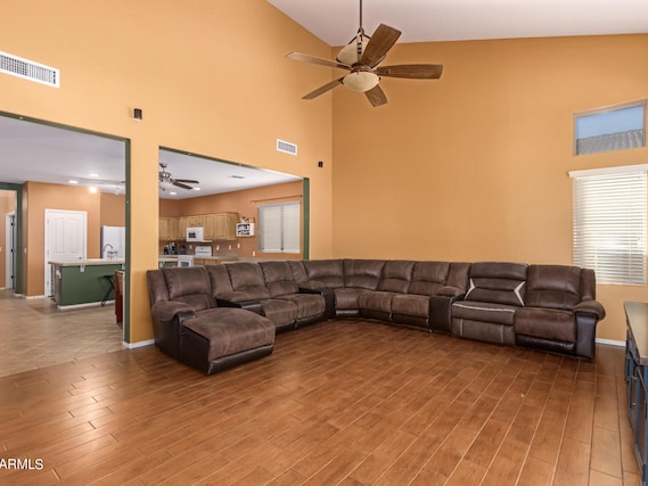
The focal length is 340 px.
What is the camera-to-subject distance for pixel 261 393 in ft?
9.20

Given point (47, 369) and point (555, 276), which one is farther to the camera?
point (555, 276)

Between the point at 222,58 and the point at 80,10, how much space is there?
5.71 feet

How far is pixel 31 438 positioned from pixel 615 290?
5908 mm

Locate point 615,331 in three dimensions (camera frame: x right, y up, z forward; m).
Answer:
(3.64, -1.11, 4.23)

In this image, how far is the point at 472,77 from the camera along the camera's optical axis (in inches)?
210

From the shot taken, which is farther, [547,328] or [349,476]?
[547,328]

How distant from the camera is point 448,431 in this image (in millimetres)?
2234

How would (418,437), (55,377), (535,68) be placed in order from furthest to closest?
(535,68) → (55,377) → (418,437)

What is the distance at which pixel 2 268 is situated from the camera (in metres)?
9.65

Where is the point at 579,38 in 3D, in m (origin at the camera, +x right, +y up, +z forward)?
(3.39, 2.72, 4.50)

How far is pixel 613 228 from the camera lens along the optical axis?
427cm

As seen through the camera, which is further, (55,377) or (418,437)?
(55,377)

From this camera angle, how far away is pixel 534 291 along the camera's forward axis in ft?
14.4

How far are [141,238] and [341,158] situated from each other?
13.4 feet

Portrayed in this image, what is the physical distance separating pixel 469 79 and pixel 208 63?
155 inches

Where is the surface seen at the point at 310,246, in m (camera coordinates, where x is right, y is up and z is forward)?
(-0.26, -0.07, 6.51)

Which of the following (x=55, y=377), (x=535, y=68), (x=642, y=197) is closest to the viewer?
(x=55, y=377)

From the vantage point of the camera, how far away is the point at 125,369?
336cm

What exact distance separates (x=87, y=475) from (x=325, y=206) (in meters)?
5.51

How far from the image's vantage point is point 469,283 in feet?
16.3

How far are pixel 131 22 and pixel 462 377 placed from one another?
5209 mm

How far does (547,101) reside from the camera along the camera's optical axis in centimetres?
471
